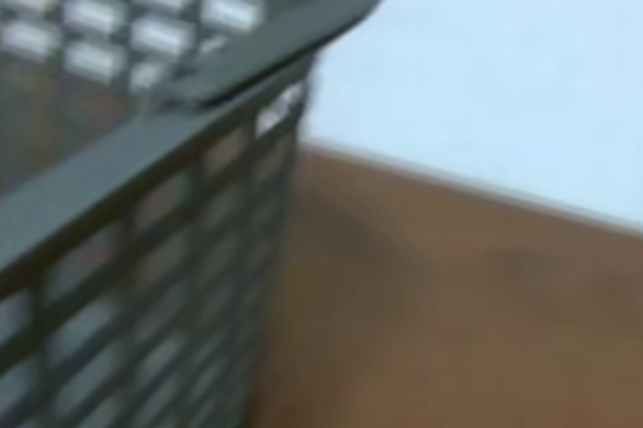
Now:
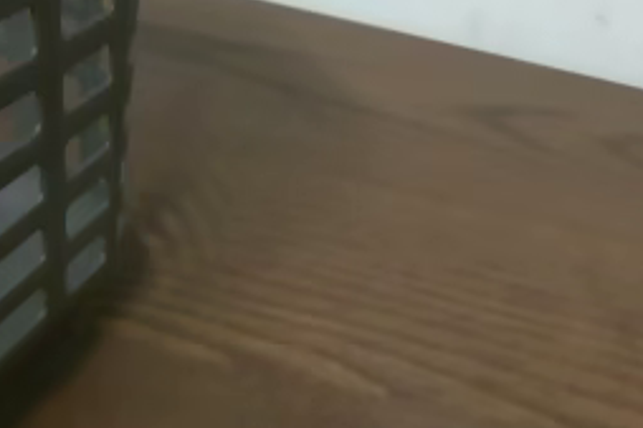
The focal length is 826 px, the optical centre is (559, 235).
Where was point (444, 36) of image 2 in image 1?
[474, 182]
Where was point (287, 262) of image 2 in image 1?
[352, 399]
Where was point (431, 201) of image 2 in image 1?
[458, 343]
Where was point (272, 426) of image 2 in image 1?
out of view
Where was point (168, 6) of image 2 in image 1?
hidden
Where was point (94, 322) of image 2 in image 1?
out of view
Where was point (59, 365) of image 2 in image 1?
out of view
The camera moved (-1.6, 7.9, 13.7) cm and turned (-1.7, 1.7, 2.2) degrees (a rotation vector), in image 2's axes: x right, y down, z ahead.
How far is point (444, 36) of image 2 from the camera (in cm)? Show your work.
In image 1: (474, 182)
Lens distortion: small
Corrected for the turn = (474, 182) rotated by (1.7, -1.7, -2.2) degrees = (446, 161)
Parallax in y = 161 − 36 = 125 px
Pixels from centre = 161 − 235 = -74 px
Depth = (focal length × move down − pixels from centre × move ahead) ÷ parallax = (826 × 7.9 − (-74) × 13.7) ÷ 125 = (6525.4 − (-1013.8)) ÷ 125 = 7539.2 ÷ 125 = 60.3 cm
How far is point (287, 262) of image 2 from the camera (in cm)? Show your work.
In image 1: (352, 399)
Lens distortion: small
Corrected for the turn = (352, 399) rotated by (1.7, -1.7, -2.2) degrees = (333, 383)
Parallax in y = 383 − 262 = 121 px
Pixels from centre = 383 − 235 = 148 px
Depth = (focal length × move down − pixels from centre × move ahead) ÷ parallax = (826 × 7.9 − 148 × 13.7) ÷ 121 = (6525.4 − 2027.6) ÷ 121 = 4497.8 ÷ 121 = 37.2 cm
